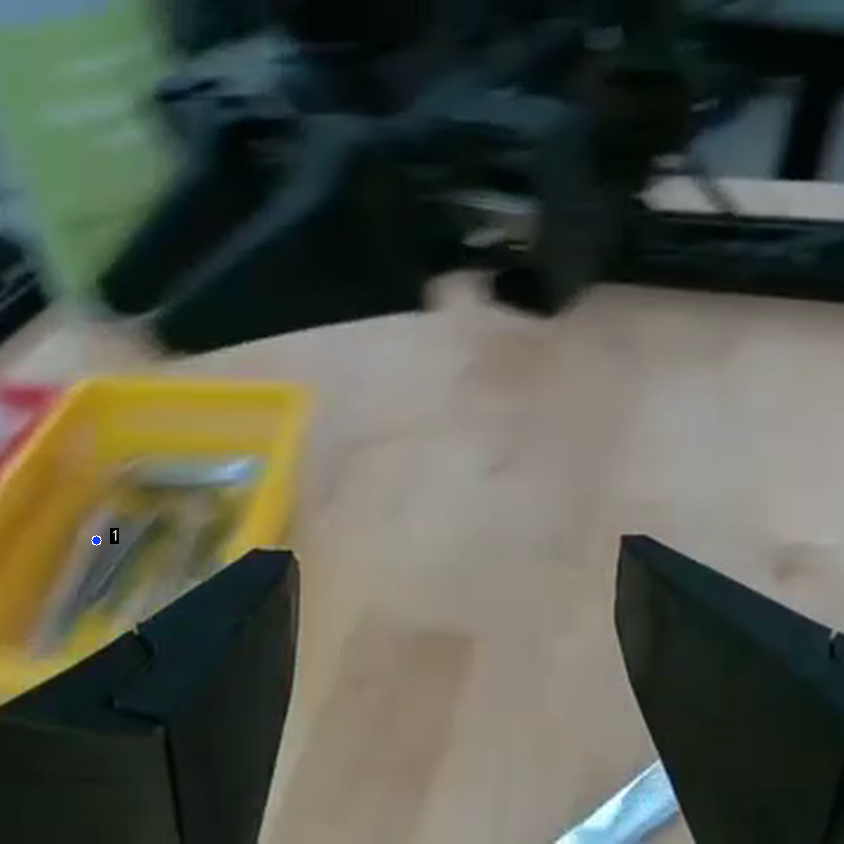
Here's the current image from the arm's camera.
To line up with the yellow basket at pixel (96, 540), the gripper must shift left.
